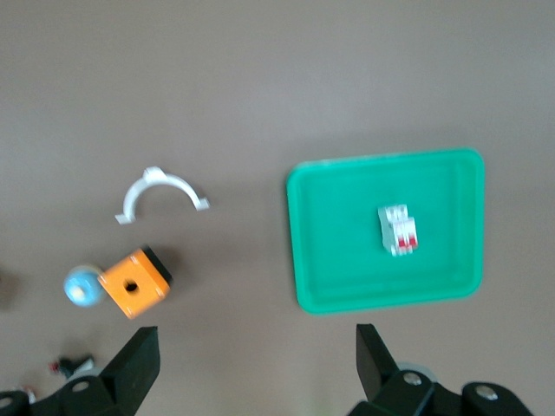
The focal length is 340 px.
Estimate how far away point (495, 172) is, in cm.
58.7
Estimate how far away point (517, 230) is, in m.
0.610
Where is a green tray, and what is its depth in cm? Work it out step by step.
Location: (329, 286)
Opposite edges: (290, 240), (484, 222)
Size in the image = √((484 − 290)² + (240 − 222)²) = 195 px
Physical size ≈ 33.8 cm
Depth = focal length × physical size ÷ size in the image = 340 × 33.8 ÷ 195 = 58.9 cm
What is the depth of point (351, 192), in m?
0.582
